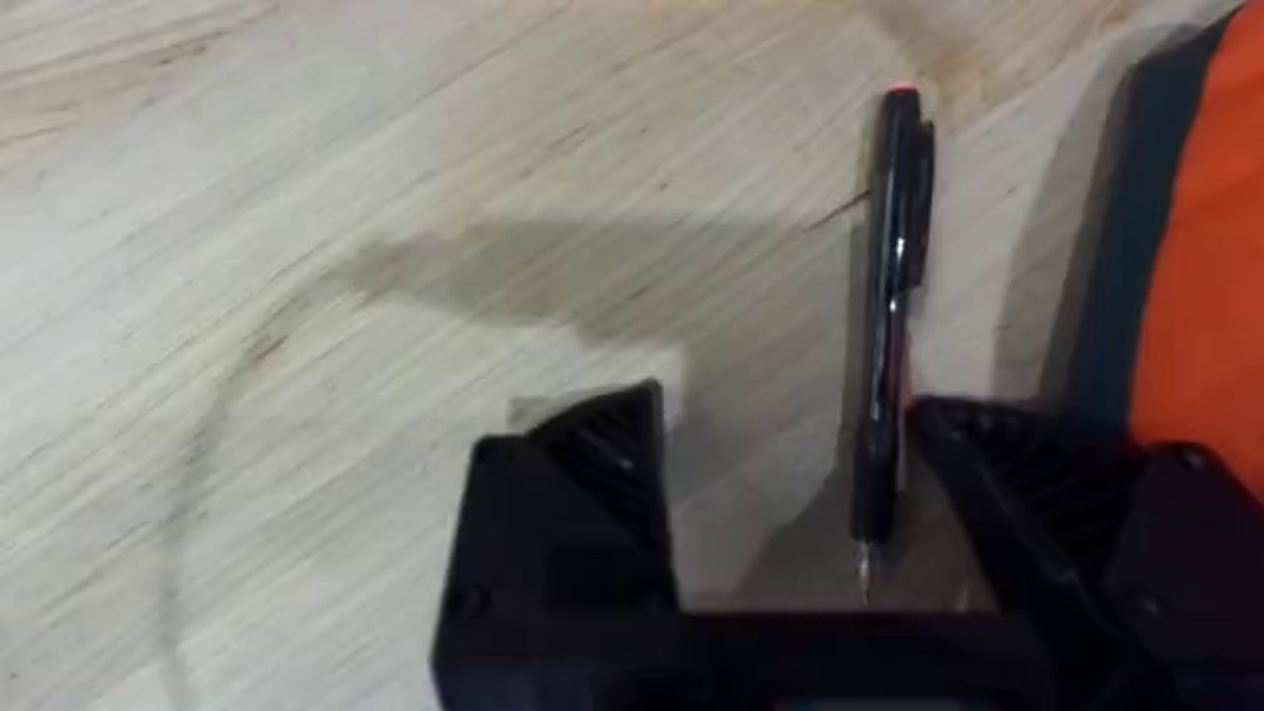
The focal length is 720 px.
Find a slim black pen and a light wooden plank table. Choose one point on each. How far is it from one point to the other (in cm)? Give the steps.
Slim black pen: pixel (889, 336), depth ≈ 20.1 cm
Light wooden plank table: pixel (358, 158), depth ≈ 20.5 cm
Difference across the image ≈ 15.8 cm
Depth difference = 20.5 - 20.1 = 0.4 cm
Total distance = √(difference across the image² + depth difference²) = √(15.8² + 0.4²) = 15.8 cm
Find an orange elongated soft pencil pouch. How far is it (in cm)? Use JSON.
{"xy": [1209, 220], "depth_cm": 17.1}
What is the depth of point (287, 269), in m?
0.204
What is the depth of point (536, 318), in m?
0.206
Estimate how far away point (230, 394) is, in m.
0.203
